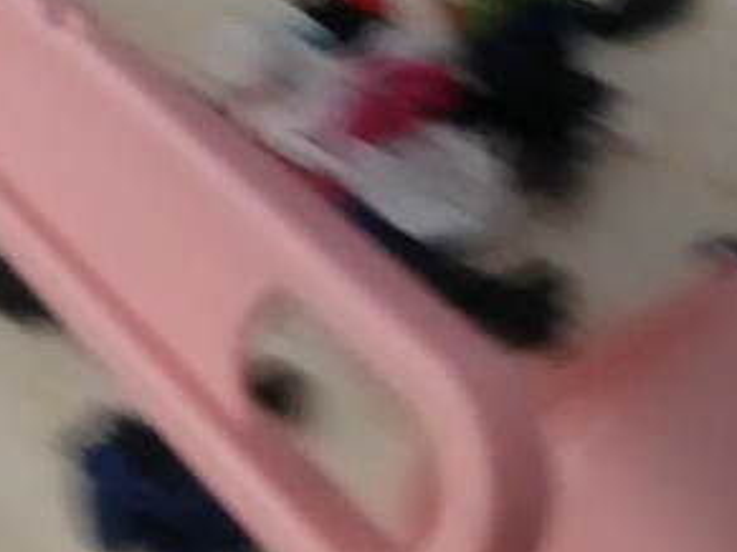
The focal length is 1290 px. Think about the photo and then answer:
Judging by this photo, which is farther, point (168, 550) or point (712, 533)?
point (168, 550)

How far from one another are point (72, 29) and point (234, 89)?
41.8cm

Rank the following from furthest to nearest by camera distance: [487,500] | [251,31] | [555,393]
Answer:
1. [251,31]
2. [555,393]
3. [487,500]

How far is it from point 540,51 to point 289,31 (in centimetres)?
11.1

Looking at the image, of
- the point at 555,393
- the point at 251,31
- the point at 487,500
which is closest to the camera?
the point at 487,500

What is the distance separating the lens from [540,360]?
416 mm

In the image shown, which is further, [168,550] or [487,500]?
[168,550]

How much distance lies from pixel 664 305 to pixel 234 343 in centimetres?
28.8

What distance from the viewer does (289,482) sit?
9.3 cm

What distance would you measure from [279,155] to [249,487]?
1.339 ft

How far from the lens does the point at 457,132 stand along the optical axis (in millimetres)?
451

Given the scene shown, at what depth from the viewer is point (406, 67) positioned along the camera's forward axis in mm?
489

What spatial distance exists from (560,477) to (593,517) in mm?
19

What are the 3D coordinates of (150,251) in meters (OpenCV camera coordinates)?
(-0.018, -0.002, 0.104)

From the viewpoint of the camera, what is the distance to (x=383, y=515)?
398 mm

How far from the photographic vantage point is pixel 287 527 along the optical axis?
0.294 ft

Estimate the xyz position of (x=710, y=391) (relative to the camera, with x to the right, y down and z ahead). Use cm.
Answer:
(9.6, 3.3, 35.9)

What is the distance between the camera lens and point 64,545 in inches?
16.98

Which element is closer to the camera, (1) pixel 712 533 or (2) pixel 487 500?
(2) pixel 487 500

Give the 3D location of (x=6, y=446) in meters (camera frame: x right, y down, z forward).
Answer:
(-0.135, 0.065, 0.470)

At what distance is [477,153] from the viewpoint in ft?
1.461

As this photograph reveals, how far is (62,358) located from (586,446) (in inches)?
8.53

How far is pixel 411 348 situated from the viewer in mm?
82
